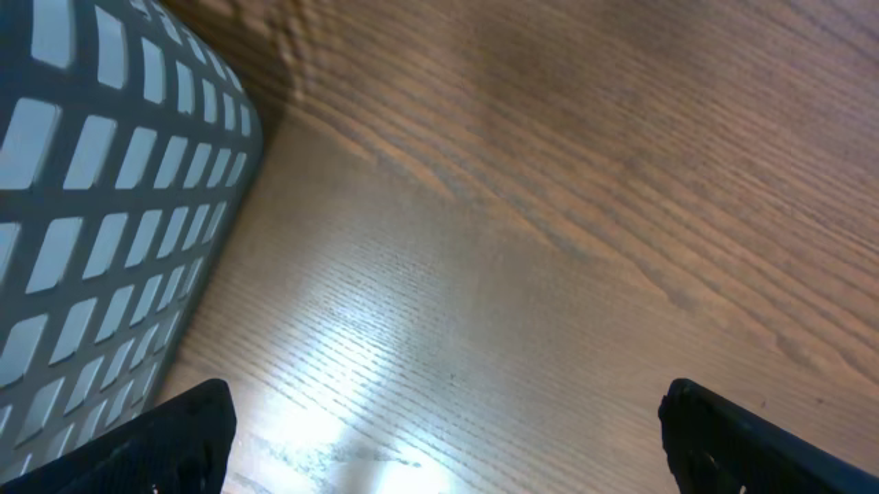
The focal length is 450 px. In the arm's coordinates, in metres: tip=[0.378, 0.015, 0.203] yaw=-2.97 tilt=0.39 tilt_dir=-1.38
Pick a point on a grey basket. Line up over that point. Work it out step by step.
Grey basket: pixel (132, 135)
Spot straight below the gripper: (444, 275)
Error right in the picture ~ -0.109 m
Error up in the picture ~ 0.068 m
Picture right, in the arm's axes = (cos(yaw), sin(yaw)) = (cos(-2.97), sin(-2.97)) = (-0.985, -0.171)
Picture up, in the arm's axes = (-sin(yaw), cos(yaw)) = (0.171, -0.985)
Move = error right * picture right + error up * picture up = -0.109 * (-0.985, -0.171) + 0.068 * (0.171, -0.985) = (0.119, -0.048) m
Goal = tip + move = (0.378, 0.015) + (0.119, -0.048) = (0.497, -0.033) m
Distance to move = sqrt(0.119**2 + (-0.048)**2) = 0.128 m
Lined up before moving (within 0.02 m)? 0.128 >= 0.02, so no
